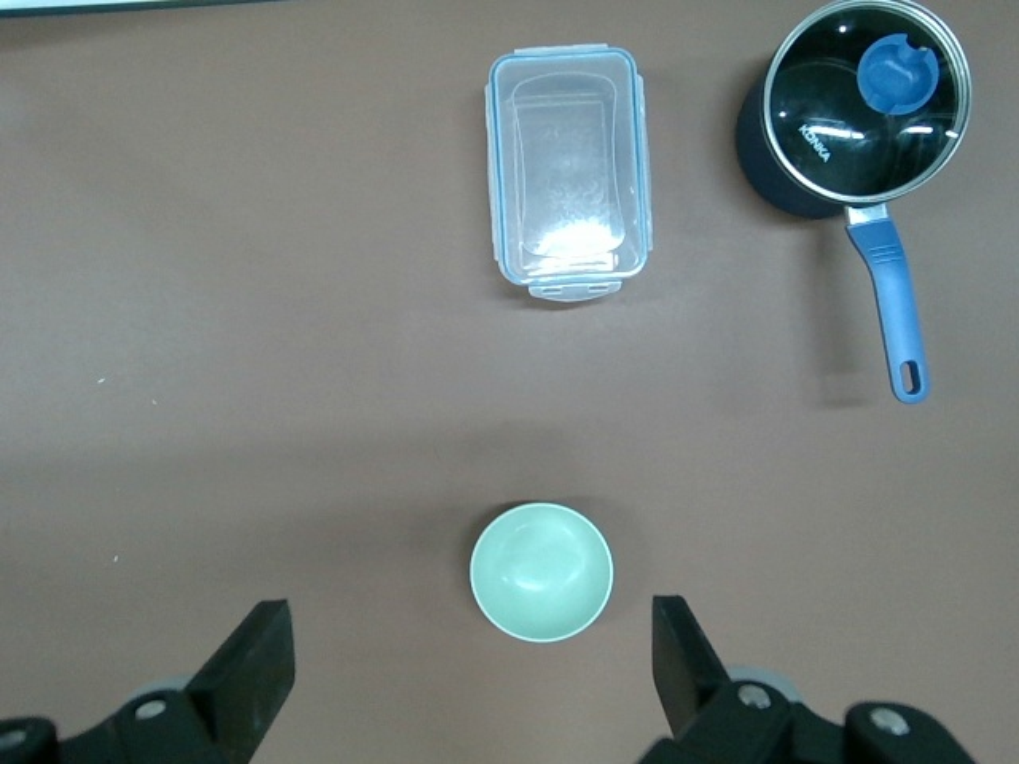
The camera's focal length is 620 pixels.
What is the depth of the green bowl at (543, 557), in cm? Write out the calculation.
Physical span ≈ 13.7 cm
Edge pixels: (470, 573), (612, 573)
Span in pixels = 612 - 470 = 142 px
Depth = focal length · physical span / span in pixels = 620 · 13.7 / 142 = 59.8 cm
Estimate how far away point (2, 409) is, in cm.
63.0
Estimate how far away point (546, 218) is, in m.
0.548
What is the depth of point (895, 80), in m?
0.466
